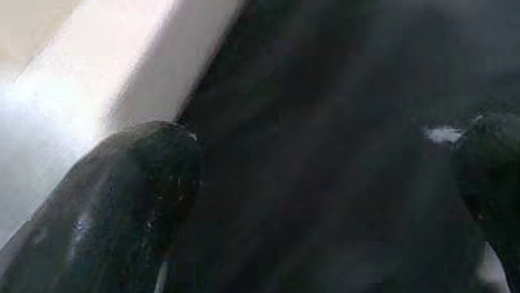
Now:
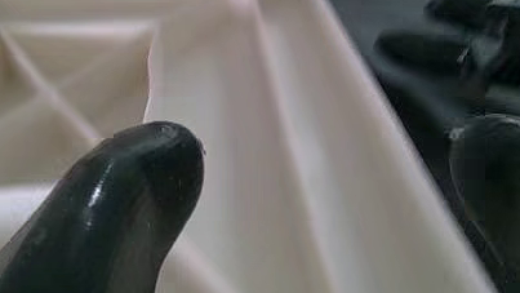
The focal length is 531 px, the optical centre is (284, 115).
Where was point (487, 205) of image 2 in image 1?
on the gripper
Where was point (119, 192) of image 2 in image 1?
on the gripper
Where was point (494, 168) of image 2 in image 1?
on the gripper
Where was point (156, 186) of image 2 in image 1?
on the gripper
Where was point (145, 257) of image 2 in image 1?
on the gripper
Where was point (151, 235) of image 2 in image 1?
on the gripper
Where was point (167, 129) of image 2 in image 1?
on the gripper
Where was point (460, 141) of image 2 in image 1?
on the gripper
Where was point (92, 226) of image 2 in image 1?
on the gripper
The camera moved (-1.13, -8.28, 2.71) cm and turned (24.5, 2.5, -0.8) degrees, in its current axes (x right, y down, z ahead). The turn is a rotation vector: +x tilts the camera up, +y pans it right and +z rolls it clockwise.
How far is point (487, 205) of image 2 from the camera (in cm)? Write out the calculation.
Match in image 1: it moves with the camera, so can't triangulate
Depth by eye ~ 9.0 cm
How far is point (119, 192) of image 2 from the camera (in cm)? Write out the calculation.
Match in image 1: it moves with the camera, so can't triangulate
Depth by eye ~ 7.1 cm
